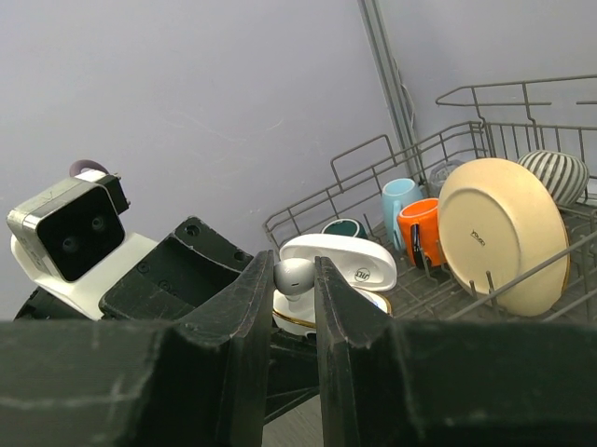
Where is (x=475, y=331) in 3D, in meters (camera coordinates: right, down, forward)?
(0.016, 0.010, 0.033)

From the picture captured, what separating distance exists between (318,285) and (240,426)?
0.047m

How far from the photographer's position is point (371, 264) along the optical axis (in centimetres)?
15.1

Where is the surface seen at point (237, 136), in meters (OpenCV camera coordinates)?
(-0.116, -0.160, 0.674)

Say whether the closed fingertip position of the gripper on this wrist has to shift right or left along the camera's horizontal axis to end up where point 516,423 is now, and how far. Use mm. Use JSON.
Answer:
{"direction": "right", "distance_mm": 20}

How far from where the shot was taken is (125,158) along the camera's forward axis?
0.583 meters

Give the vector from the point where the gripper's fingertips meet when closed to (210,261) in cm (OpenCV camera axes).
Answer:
(-4.6, 0.3, 5.1)

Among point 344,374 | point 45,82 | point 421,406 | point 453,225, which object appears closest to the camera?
point 421,406

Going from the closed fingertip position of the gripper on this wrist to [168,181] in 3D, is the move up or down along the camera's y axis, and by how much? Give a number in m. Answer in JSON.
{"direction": "up", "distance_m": 0.090}

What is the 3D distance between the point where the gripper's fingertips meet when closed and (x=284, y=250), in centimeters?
1.5

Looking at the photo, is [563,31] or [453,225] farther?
[563,31]

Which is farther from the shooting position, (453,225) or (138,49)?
(138,49)

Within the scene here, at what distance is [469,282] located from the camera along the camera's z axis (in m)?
0.470

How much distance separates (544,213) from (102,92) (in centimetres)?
60.5

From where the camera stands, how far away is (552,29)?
1.805ft

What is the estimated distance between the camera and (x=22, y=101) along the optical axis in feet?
1.647

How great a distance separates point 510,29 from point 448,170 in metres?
0.247

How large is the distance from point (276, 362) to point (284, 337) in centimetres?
1.2

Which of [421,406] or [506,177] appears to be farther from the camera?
[506,177]

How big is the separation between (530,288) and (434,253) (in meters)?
0.168

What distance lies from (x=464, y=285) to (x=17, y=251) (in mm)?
478

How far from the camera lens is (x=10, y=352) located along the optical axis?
3.2cm

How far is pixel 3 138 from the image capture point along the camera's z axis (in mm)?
500

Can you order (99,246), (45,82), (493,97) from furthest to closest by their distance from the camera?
(493,97) → (45,82) → (99,246)

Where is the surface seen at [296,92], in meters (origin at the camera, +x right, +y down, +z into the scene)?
(-0.007, -0.257, 0.719)

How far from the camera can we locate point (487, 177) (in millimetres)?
413

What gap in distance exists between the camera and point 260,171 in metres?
0.713
